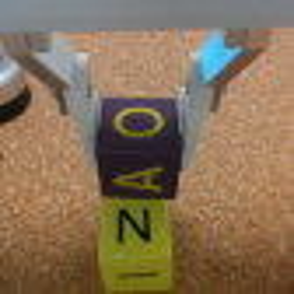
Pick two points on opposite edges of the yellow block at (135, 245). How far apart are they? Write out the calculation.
True size ≈ 3.3 cm
Edges: (99, 245), (169, 245)
Size in the image = 169 − 99 = 70 px
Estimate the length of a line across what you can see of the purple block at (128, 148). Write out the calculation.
True size ≈ 4.0 cm
Edges: (96, 148), (180, 148)
Size in the image = 180 − 96 = 84 px
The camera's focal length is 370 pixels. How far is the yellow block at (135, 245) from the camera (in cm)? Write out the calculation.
Depth = focal length × true size / size in the image = 370 × 3.3 / 70 = 17.4 cm
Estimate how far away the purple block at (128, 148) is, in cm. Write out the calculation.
Depth = focal length × true size / size in the image = 370 × 4.0 / 84 = 17.6 cm
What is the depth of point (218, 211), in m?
0.23
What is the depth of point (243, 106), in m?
0.30
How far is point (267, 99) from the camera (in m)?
0.30
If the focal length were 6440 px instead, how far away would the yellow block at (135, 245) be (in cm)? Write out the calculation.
Depth = focal length × true size / size in the image = 6440 × 3.3 / 70 = 303.6 cm
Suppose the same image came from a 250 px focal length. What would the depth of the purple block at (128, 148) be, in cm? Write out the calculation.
Depth = focal length × true size / size in the image = 250 × 4.0 / 84 = 11.9 cm
